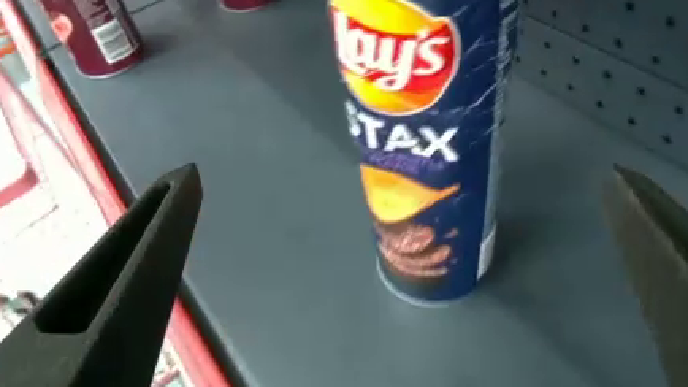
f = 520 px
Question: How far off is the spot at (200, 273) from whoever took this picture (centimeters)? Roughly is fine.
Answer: 32 centimeters.

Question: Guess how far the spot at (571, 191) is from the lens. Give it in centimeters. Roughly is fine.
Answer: 33 centimeters.

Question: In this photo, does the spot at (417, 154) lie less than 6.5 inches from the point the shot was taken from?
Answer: No.

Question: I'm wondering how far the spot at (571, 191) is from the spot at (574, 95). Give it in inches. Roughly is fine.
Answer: 3 inches.

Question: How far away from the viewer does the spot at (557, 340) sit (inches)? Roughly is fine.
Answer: 11 inches.

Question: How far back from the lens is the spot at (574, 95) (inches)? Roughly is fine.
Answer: 15 inches.

